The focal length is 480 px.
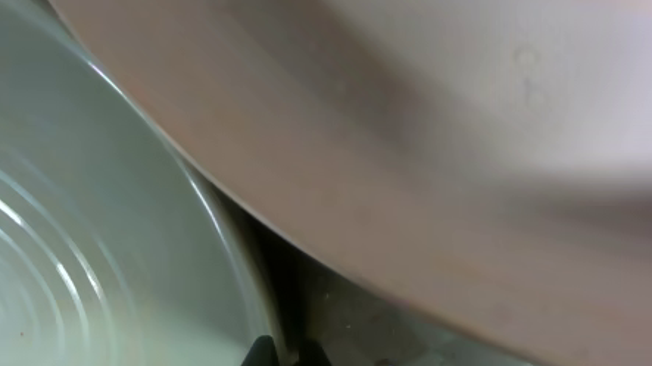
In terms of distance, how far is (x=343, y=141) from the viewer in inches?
3.03

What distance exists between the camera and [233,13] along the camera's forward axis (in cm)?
7.4

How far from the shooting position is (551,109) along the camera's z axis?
75 mm

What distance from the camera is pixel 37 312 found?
0.376ft

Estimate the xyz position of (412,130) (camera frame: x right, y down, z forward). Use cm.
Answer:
(1.4, -0.9, 7.9)

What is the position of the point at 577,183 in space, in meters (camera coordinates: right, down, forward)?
(0.040, 0.000, 0.079)

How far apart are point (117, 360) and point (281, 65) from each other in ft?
0.29

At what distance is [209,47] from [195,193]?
31 mm

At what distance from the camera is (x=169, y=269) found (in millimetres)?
101

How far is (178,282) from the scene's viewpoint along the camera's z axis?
0.10 m

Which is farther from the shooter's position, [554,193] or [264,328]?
[264,328]

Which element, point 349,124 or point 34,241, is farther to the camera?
point 34,241

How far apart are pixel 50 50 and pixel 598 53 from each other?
91 millimetres

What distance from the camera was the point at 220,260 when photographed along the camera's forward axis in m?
0.10

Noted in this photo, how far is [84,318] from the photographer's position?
0.11 meters

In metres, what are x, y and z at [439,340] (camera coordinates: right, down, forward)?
(0.023, 0.032, 0.098)

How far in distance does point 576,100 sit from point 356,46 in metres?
0.03

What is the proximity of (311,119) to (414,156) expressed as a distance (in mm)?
18

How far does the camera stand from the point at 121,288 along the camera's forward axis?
0.11m

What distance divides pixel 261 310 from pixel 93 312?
1.76 inches
